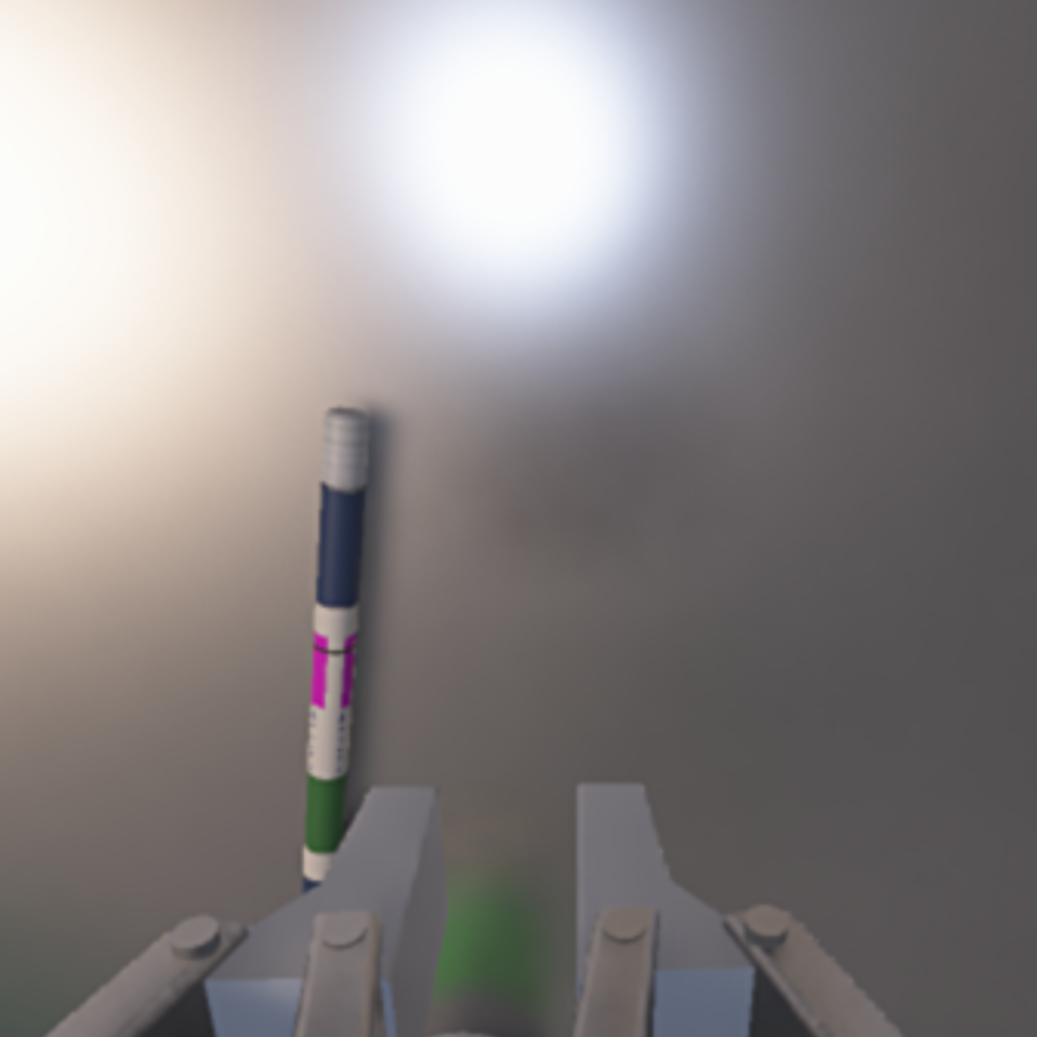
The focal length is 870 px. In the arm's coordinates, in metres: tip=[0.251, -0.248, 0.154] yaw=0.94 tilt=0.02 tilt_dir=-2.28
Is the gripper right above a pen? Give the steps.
Pen: at (335, 633)
Spot straight below the gripper: (541, 631)
Error right in the image ≈ -0.043 m
Error up in the image ≈ 0.002 m
Image right, in the arm's axes = (cos(yaw), sin(yaw)) = (cos(0.94), sin(0.94)) = (0.590, 0.808)
Image up, in the arm's axes = (-sin(yaw), cos(yaw)) = (-0.808, 0.590)
Move = error right × image right + error up × image up = -0.043 × (0.590, 0.808) + 0.002 × (-0.808, 0.590) = (-0.027, -0.034) m
Goal = tip + move = (0.251, -0.248) + (-0.027, -0.034) = (0.224, -0.282) m
Distance to move = √((-0.027)² + (-0.034)²) = 0.043 m
Lined up (within 0.02 m)? 0.043 ≥ 0.02, so no
